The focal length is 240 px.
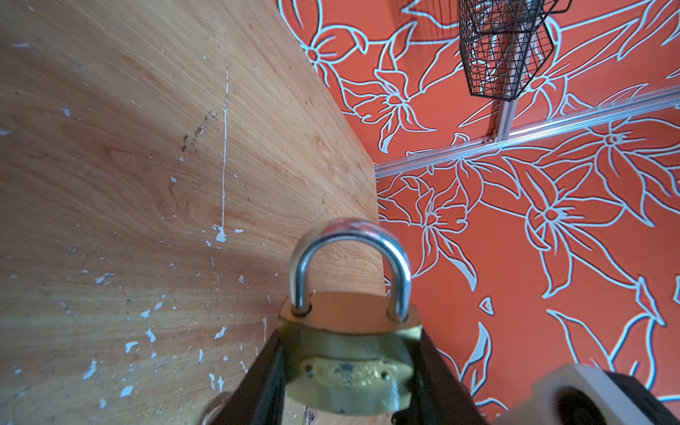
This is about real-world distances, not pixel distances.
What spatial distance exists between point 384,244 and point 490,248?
0.724 m

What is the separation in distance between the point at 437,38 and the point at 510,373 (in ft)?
2.370

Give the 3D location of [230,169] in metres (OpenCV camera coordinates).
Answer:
(-0.116, -0.033, 0.240)

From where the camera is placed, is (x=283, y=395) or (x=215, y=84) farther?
(x=215, y=84)

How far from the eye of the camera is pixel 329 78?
0.539 metres

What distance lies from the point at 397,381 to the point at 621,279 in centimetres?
77.1

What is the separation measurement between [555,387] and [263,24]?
0.451 metres

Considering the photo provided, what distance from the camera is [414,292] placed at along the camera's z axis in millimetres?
712

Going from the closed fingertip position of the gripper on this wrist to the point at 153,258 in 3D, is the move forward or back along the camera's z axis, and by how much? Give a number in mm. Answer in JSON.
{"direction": "forward", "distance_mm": 71}

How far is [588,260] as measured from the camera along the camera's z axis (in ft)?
1.885

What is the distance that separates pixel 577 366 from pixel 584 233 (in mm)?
686

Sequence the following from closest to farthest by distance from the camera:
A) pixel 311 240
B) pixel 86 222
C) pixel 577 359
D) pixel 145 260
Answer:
pixel 311 240
pixel 86 222
pixel 145 260
pixel 577 359

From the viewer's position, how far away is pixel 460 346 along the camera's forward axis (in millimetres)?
626

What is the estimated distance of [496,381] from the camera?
22.60 inches

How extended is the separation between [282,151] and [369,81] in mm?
330

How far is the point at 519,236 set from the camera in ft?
2.127

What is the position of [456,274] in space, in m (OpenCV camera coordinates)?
(0.317, 0.188, 0.684)

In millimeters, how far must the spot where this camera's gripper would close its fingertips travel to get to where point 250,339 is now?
174

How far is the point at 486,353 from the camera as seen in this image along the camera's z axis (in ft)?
1.964

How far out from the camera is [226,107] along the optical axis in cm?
25.0

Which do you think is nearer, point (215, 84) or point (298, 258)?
point (298, 258)

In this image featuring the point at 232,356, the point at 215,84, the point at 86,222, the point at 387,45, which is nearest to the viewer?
the point at 86,222

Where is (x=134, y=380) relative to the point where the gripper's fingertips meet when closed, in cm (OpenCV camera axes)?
(-12.7, 4.9, 5.0)

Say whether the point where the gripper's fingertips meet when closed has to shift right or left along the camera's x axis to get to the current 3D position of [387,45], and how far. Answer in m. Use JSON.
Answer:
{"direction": "right", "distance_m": 0.084}

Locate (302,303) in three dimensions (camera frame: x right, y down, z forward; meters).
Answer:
(-0.014, 0.031, 0.080)

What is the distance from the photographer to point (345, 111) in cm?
62.8
